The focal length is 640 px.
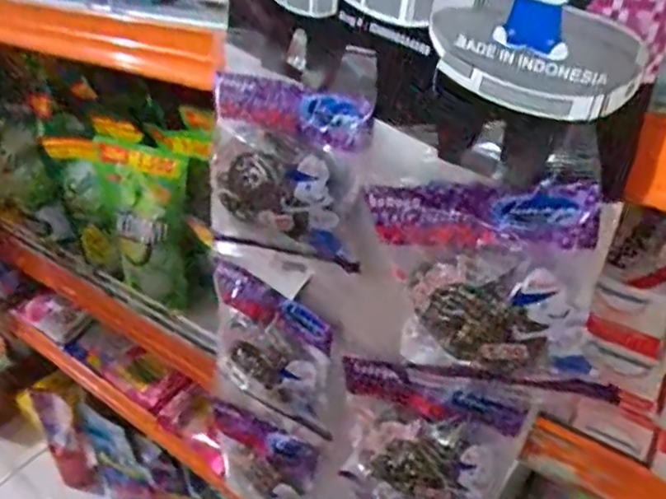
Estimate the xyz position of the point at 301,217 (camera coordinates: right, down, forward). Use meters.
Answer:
(-0.015, -0.015, 0.294)

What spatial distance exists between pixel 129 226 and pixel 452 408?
438 mm

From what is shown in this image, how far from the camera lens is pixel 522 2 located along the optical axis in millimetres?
210

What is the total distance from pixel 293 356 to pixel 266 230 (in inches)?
3.47

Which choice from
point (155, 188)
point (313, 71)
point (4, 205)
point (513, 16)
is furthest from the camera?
point (4, 205)

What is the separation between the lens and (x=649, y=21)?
0.205 m

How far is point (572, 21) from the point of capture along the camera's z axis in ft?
0.673

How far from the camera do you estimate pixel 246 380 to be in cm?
38.9

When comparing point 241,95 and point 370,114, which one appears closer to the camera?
point 370,114

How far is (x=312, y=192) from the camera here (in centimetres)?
28.3

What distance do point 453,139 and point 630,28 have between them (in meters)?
0.071

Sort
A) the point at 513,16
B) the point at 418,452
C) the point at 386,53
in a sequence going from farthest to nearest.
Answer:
the point at 418,452 > the point at 386,53 > the point at 513,16

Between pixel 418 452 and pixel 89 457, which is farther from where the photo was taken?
pixel 89 457

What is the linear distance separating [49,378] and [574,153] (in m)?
1.303

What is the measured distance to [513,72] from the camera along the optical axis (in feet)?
0.735

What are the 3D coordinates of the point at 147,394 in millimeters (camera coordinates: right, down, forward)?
(-259, 203, 900)

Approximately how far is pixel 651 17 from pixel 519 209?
76 mm

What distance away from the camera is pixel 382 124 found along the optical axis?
10.77 inches

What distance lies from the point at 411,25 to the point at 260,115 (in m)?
0.090

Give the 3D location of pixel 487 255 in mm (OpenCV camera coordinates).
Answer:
(60, 2, 249)

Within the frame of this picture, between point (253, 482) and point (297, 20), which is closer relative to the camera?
point (297, 20)

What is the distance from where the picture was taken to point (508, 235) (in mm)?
245

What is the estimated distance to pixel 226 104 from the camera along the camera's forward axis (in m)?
0.316
